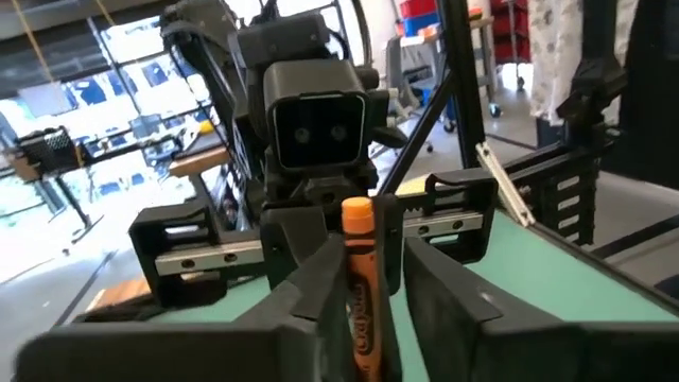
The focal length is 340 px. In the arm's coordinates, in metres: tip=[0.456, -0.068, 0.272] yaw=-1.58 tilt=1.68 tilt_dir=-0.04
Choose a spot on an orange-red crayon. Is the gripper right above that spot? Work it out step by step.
Orange-red crayon: at (357, 206)
Where the gripper would land: (374, 253)
Offset right in the image ≈ -0.002 m
Offset up in the image ≈ -0.005 m, ignoring height (the point only appears above the landing spot because of the viewpoint)
Image right, in the arm's axes = (cos(yaw), sin(yaw)) = (cos(-1.58), sin(-1.58)) = (-0.009, -1.000)
Image up, in the arm's axes = (-sin(yaw), cos(yaw)) = (1.000, -0.009)
Move = offset right × image right + offset up × image up = -0.002 × (-0.009, -1.000) + (-0.005) × (1.000, -0.009) = (-0.005, 0.002) m
Target = tip + move = (0.456, -0.068) + (-0.005, 0.002) = (0.451, -0.066) m
Length of the move = √((-0.005)² + 0.002²) = 0.005 m
Lined up (within 0.02 m)? 0.005 < 0.02, so yes
